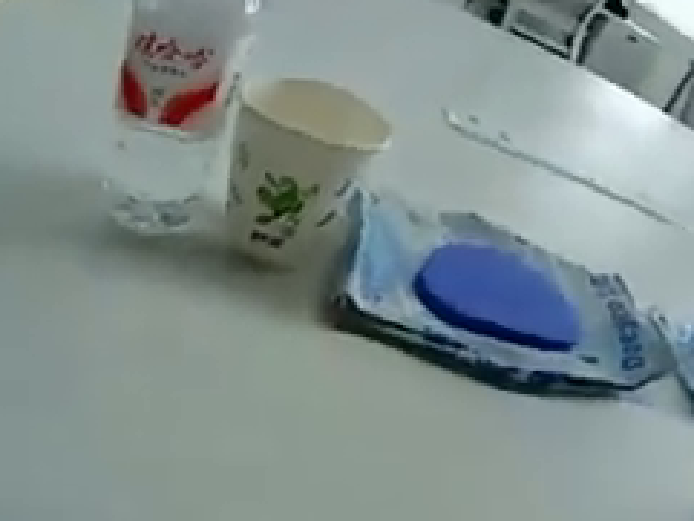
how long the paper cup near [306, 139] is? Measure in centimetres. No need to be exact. 9 cm end to end.
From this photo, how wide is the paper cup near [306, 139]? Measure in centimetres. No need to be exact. Something like 6 cm.
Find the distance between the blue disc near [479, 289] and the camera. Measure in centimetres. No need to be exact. About 34 cm from the camera.
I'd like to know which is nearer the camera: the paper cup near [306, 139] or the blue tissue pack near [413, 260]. I'd say the paper cup.
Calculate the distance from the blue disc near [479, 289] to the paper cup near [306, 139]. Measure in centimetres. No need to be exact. The distance is about 14 cm.
